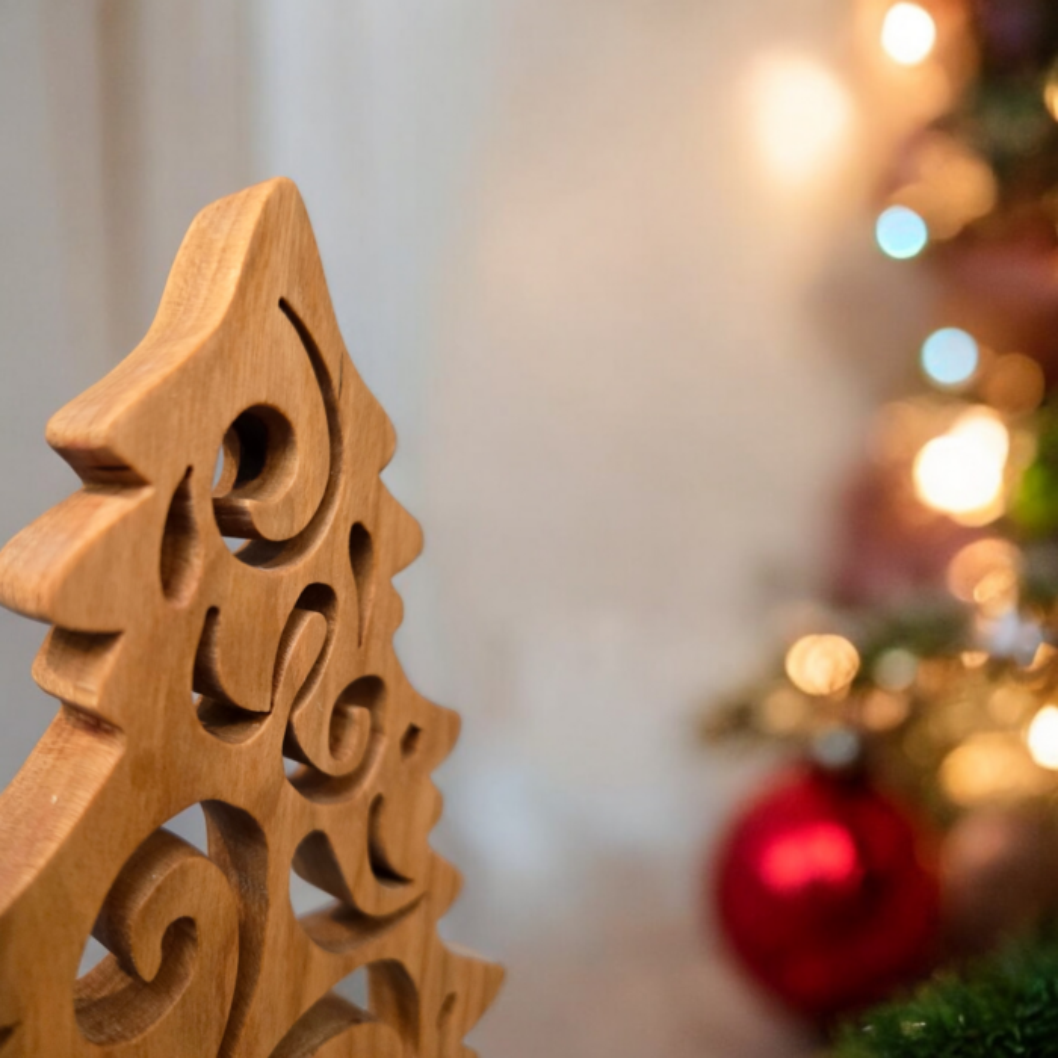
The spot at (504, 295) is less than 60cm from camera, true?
Yes.
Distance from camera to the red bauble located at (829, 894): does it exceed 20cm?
Yes.
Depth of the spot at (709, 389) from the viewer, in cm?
43.6cm.
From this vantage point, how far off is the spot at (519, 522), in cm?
41.9cm.
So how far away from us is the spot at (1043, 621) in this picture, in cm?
37.6cm.
